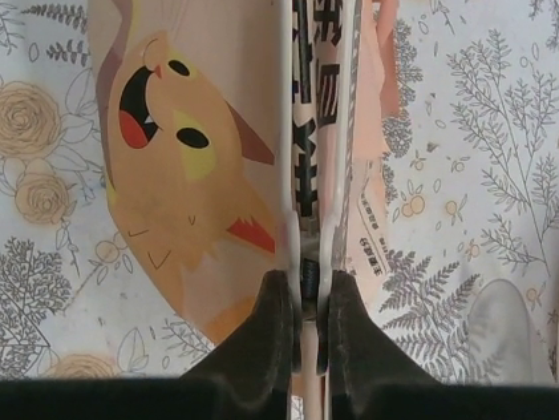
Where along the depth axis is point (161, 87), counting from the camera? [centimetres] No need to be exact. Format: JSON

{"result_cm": 19}

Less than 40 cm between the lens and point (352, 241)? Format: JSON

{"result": true}

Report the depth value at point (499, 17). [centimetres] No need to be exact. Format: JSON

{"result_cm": 32}

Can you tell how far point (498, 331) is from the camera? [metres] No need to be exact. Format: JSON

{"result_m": 0.34}

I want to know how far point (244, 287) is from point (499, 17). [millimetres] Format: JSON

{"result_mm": 250}

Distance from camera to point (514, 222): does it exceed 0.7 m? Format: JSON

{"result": false}

